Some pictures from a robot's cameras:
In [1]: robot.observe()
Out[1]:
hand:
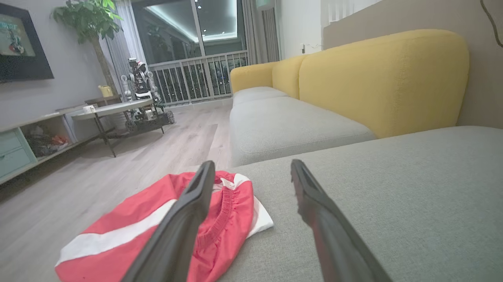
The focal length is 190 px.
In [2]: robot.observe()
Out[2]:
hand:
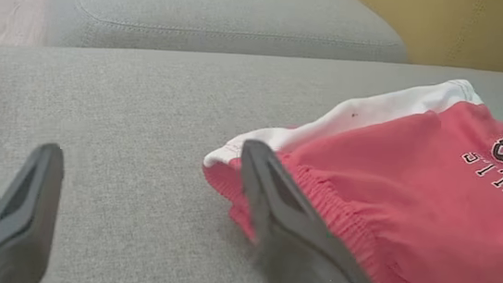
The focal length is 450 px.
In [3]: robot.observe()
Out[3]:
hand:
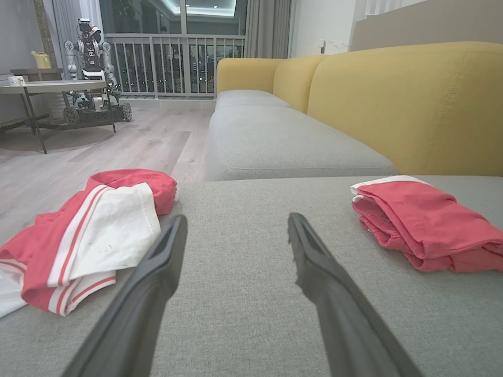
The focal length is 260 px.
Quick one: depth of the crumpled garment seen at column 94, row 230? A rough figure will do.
0.3 metres
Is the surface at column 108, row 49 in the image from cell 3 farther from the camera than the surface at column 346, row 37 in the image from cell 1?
yes
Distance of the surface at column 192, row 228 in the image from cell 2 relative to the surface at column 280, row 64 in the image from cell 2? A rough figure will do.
0.3 metres
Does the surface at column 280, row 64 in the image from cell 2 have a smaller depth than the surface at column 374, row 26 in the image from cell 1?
yes
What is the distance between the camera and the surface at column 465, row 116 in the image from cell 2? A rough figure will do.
0.4 metres
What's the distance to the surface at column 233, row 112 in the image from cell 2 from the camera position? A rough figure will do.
0.4 metres
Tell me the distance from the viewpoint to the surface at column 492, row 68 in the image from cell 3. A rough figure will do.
0.7 metres
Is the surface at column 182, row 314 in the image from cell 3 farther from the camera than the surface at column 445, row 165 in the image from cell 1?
no
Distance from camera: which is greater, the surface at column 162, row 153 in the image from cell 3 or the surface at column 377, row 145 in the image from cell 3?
the surface at column 162, row 153 in the image from cell 3
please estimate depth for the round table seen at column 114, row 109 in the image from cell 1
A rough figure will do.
1.9 metres
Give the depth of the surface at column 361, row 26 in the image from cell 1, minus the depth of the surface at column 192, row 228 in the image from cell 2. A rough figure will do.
1.0 metres
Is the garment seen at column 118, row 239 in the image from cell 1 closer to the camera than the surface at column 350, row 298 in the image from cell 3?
no
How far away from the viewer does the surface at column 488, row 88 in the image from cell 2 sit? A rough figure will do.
0.5 metres
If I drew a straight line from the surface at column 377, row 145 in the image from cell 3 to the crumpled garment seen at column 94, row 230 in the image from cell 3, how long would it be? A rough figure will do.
1.0 metres
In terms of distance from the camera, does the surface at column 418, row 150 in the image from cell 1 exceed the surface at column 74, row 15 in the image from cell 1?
no
